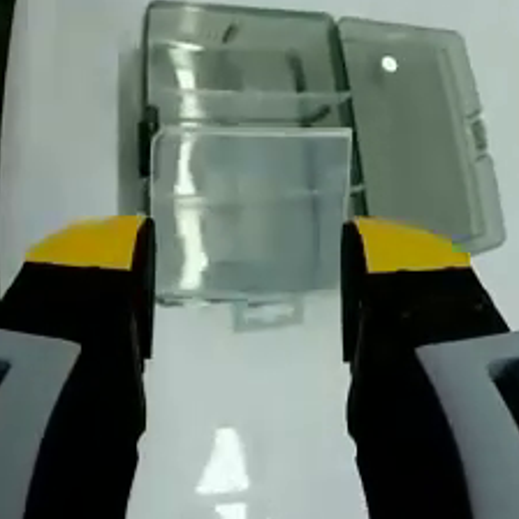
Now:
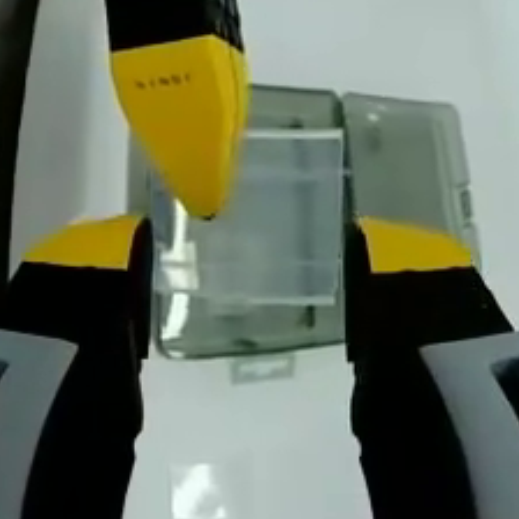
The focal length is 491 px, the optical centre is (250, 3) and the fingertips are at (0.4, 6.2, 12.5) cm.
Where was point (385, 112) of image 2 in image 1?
[386, 39]
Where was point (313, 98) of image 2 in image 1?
[308, 22]
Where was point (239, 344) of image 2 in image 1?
[242, 290]
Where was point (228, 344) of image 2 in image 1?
[230, 290]
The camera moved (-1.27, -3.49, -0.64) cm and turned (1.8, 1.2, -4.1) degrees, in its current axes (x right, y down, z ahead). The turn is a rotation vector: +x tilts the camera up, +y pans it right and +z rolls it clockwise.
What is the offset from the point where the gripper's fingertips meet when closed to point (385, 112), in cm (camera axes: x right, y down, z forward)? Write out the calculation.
In image 1: (386, 39)
Lens distortion: small
Without the rotation = (386, 39) rotated by (-1.8, -1.2, 4.1) degrees = (372, 64)
Disparity in y = 64 - 112 = -48 px
Pixels from centre = 64 - 3 = 61 px
Depth = (focal length * move down - pixels from centre * move ahead) / disparity = (491 * (-3.49) - 61 * (-0.64)) / (-48) = (-1713.59 - (-39.04)) / (-48) = -1674.55 / (-48) = 34.9 cm
Right of the camera ≈ 10.1 cm
Down from the camera ≈ 8.1 cm
From the fingertips = (right, down, depth) - fingertips = (10.1, 8.1, 34.9) - (0.4, 6.2, 12.5) = (9.7, 1.9, 22.4) cm
Between the fingers? no
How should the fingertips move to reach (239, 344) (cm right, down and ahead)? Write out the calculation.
In image 1: (242, 290)
Lens distortion: too large to triangulate
Depth by eye ≈ 22.1 cm
Right of the camera ≈ -0.6 cm
Down from the camera ≈ 18.6 cm
From the fingertips = (right, down, depth) - fingertips = (-0.6, 18.6, 22.1) - (0.4, 6.2, 12.5) = (-1.0, 12.4, 9.6) cm
Between the fingers? no
